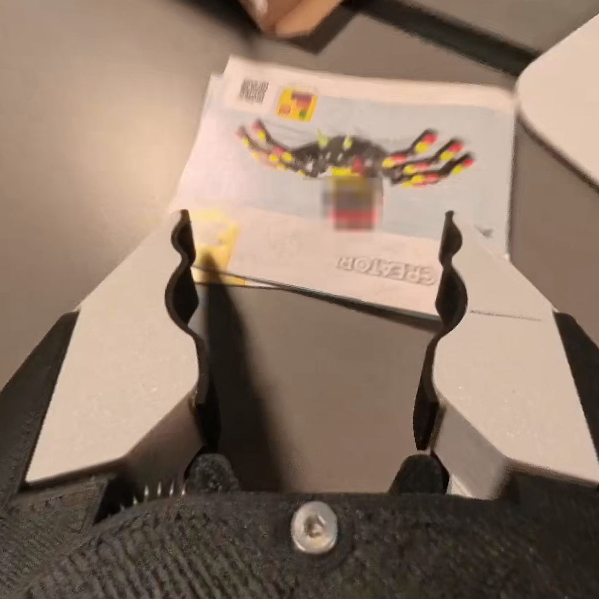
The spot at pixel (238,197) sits 7 in from the camera.
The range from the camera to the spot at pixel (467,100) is 6 in.
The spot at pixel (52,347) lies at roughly 3 in from the camera.
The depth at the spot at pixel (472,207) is 6 in.
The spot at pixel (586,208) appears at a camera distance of 7 in.
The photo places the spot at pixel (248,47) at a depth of 7 in.
